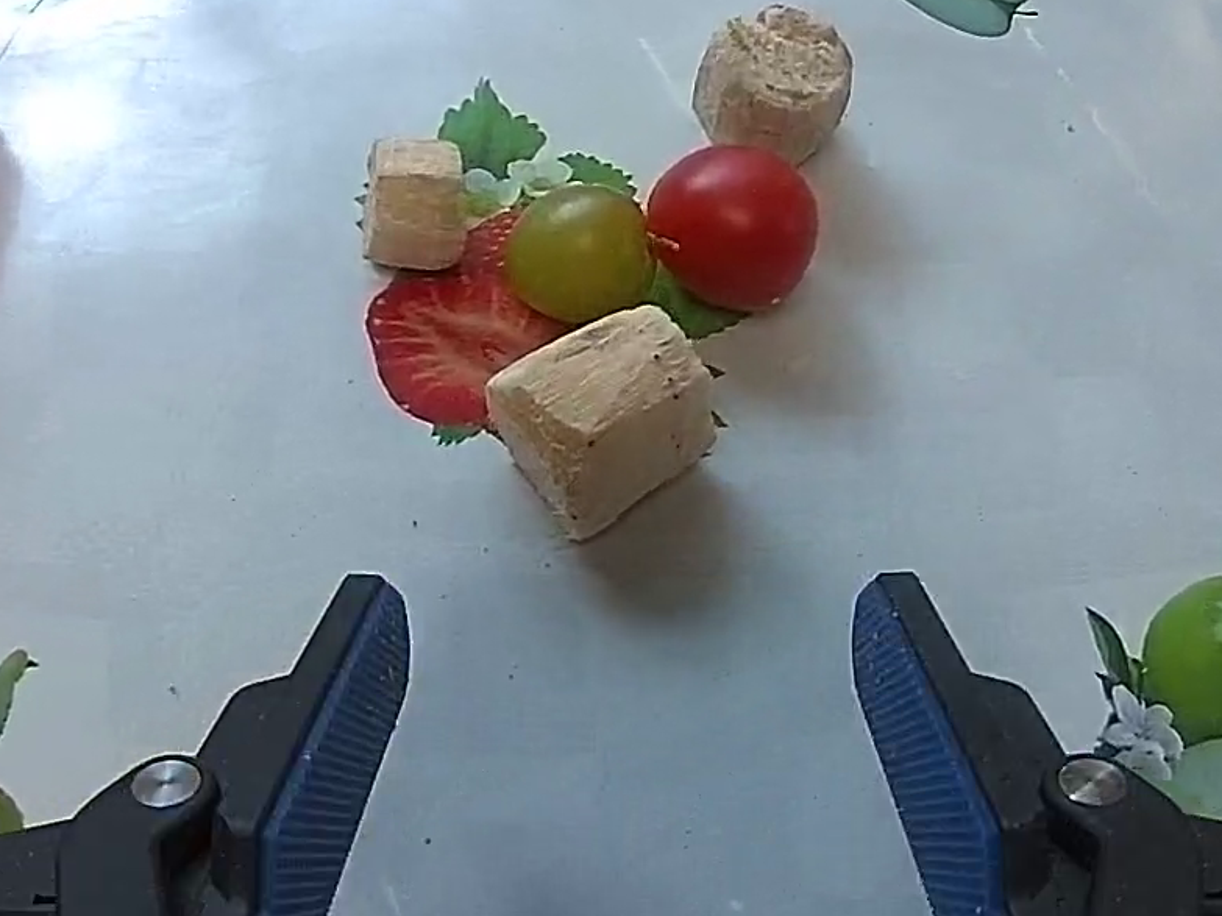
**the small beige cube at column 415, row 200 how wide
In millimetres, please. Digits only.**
19

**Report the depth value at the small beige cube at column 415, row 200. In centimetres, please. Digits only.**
17.1

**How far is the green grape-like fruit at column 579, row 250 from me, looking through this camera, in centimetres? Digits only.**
17.1

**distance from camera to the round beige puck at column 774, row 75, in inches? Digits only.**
7.7

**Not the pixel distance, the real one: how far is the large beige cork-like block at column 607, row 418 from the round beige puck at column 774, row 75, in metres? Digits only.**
0.089

